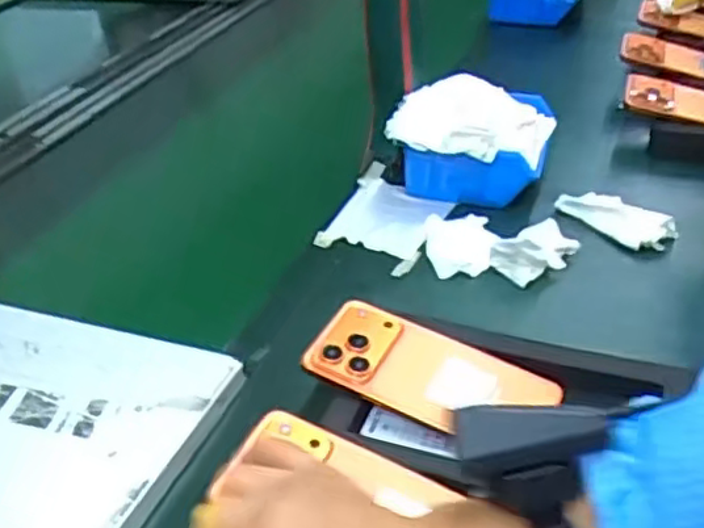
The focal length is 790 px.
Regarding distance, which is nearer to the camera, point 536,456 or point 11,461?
point 536,456

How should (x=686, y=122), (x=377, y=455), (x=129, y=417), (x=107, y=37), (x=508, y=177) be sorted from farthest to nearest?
1. (x=107, y=37)
2. (x=686, y=122)
3. (x=508, y=177)
4. (x=129, y=417)
5. (x=377, y=455)

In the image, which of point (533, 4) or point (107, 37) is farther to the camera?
point (107, 37)

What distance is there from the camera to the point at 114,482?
488 mm

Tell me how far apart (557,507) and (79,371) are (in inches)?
14.44

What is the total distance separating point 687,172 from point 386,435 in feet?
1.486

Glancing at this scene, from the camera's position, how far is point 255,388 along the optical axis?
1.928 feet

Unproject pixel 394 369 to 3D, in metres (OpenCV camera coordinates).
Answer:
(0.029, 0.071, 0.526)

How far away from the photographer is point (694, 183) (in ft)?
2.503

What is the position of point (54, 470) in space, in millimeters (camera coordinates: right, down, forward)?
(-187, 130, 502)

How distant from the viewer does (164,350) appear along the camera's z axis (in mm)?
580

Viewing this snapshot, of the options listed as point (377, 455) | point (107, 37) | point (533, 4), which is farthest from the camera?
point (107, 37)

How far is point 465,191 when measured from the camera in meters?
0.759

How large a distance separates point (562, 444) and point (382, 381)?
18.7 centimetres

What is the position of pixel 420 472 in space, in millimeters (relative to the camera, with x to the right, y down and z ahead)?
(41, 123, 465)

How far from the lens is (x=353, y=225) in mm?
757

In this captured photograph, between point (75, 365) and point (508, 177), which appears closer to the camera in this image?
point (75, 365)

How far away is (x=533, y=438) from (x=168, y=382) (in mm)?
293

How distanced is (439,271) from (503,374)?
6.77 inches

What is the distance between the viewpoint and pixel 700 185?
2.485 ft

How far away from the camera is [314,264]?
0.681 m

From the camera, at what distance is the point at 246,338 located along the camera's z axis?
601 mm

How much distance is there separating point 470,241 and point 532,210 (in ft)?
0.227
